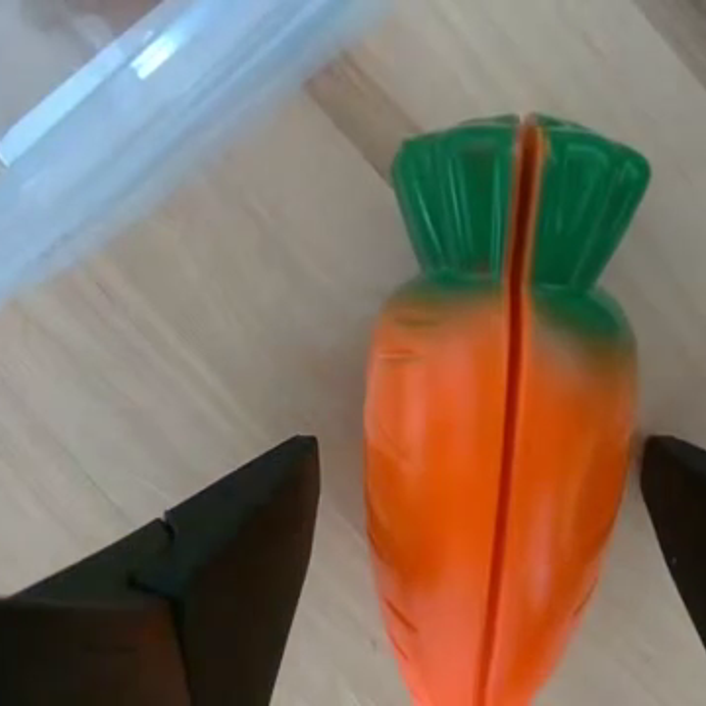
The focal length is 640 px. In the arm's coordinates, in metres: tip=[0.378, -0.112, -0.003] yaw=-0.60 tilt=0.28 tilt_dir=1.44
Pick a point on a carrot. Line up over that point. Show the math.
Carrot: at (501, 359)
Spot straight below the gripper: (489, 470)
Offset right in the picture ~ 0.002 m
Offset up in the picture ~ 0.022 m
Picture right, in the arm's axes = (cos(yaw), sin(yaw)) = (cos(-0.60), sin(-0.60)) = (0.825, -0.565)
Picture up, in the arm's axes = (-sin(yaw), cos(yaw)) = (0.565, 0.825)
Move = offset right * picture right + offset up * picture up = 0.002 * (0.825, -0.565) + 0.022 * (0.565, 0.825) = (0.014, 0.017) m
Target = tip + move = (0.378, -0.112) + (0.014, 0.017) = (0.392, -0.095) m
Distance to move = sqrt(0.014**2 + 0.017**2) = 0.022 m
Lined up before moving (within 0.02 m)? 0.022 >= 0.02, so no
